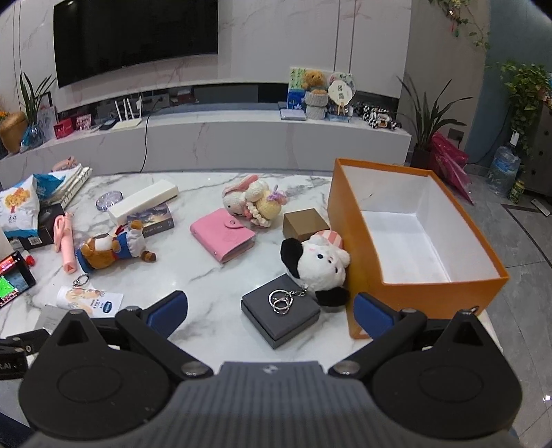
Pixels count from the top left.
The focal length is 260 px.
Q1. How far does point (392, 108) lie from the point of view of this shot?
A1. About 150 centimeters from the camera.

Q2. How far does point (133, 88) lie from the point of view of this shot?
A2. About 138 centimeters from the camera.

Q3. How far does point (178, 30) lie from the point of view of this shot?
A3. About 107 centimeters from the camera.

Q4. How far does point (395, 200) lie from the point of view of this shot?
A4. About 50 centimeters from the camera.

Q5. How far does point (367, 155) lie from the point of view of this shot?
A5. About 147 centimeters from the camera.

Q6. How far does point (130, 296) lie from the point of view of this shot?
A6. About 36 centimeters from the camera.

